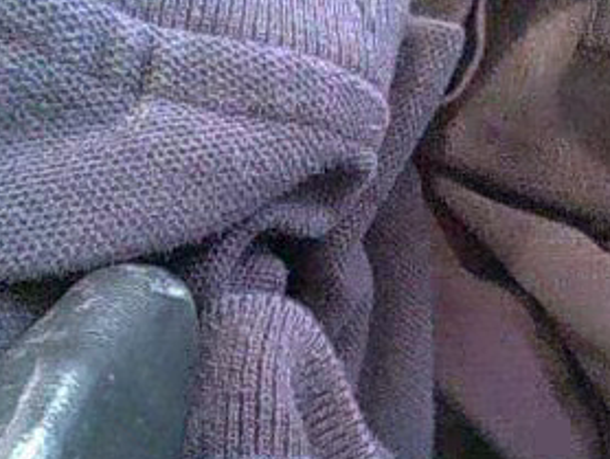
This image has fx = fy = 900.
Operator: Which one is more in the foreground, point (273, 165) or point (130, 429)?
1) point (130, 429) 2) point (273, 165)
Robot: 1)
Operator: how far is it point (130, 429) to point (273, 165)
1) 5.4 cm 2) 3.8 cm 3) 2.7 cm
Robot: 2)
Operator: Pick the farther one: point (468, 429) or point (242, 20).
1) point (242, 20) 2) point (468, 429)
Robot: 2)
